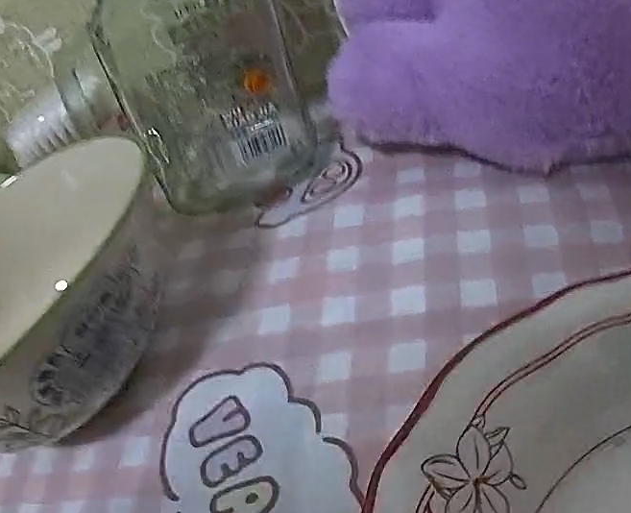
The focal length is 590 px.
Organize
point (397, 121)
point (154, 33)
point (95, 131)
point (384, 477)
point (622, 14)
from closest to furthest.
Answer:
point (384, 477) → point (622, 14) → point (154, 33) → point (397, 121) → point (95, 131)

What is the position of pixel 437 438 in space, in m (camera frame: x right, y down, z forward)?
(0.026, 0.040, 0.122)

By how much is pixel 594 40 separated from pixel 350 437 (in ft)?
0.527

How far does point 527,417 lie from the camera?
127 millimetres

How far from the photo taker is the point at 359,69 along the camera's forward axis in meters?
0.243

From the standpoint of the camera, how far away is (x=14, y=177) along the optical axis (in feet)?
0.748

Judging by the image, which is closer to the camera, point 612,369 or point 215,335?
point 612,369

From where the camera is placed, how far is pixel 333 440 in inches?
6.56

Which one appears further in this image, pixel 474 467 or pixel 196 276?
pixel 196 276

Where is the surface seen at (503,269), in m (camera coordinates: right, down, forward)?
(0.063, 0.004, 0.195)

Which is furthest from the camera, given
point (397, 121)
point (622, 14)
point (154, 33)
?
point (397, 121)

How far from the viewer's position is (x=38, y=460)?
8.09 inches

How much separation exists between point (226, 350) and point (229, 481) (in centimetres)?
5.2

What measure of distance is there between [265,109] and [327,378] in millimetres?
118

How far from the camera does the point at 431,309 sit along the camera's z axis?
0.628ft

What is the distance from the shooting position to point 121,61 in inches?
8.97

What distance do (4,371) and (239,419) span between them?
7.9 centimetres

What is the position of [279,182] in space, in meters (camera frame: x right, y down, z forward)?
(-0.018, -0.034, 0.269)

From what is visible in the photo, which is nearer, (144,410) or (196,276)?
(144,410)

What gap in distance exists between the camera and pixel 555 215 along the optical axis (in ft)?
0.680

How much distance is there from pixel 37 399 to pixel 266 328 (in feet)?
0.280

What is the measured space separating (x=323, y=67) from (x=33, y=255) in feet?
0.502

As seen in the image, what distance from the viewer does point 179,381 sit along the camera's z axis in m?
0.205
